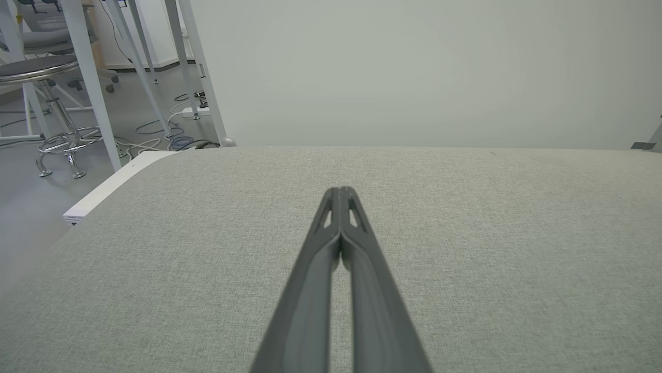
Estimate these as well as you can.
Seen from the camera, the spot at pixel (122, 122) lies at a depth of 159.9 cm.
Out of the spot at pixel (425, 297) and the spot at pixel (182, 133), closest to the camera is the spot at pixel (425, 297).
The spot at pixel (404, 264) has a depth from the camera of 24.7 cm.
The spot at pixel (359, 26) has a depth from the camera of 55.0 cm.
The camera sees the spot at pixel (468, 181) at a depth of 35.8 cm.
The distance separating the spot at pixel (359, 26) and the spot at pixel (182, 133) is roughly 125.7 cm.
